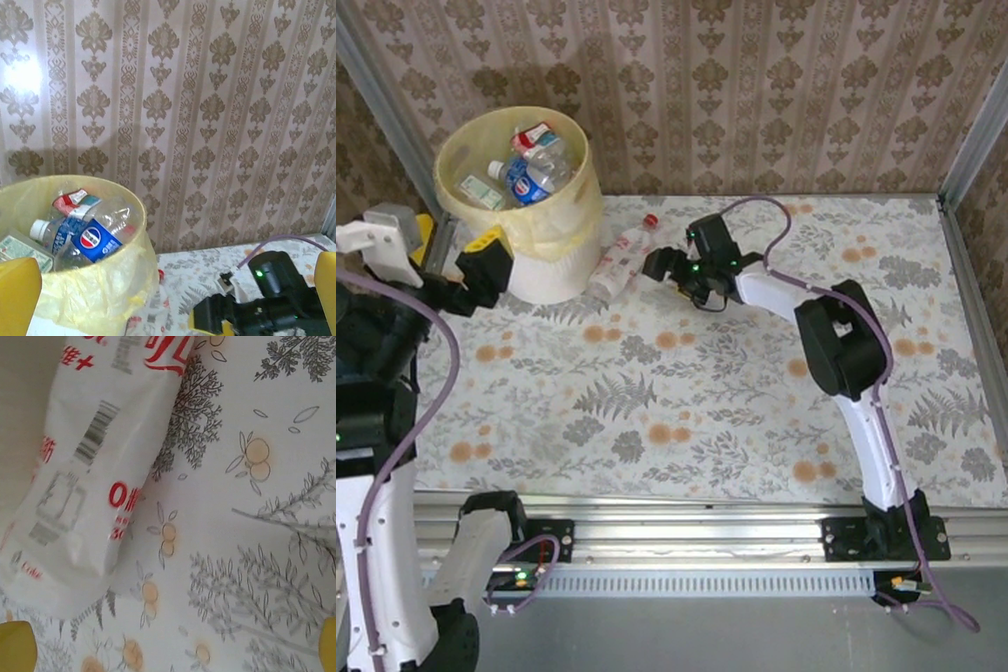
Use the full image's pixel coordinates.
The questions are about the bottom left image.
You're looking through the wrist camera. How would you move to aim straight at the bottle at x=111, y=447? (Unit: centimetres) Roughly is fine. Format: JSON Use signs: + is right and down.
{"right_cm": -3, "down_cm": -3}
How far must the jaws travel forward to reach the level of the bottle at x=111, y=447? (Unit: centimetres) Roughly is fine. Format: JSON
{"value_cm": 8}
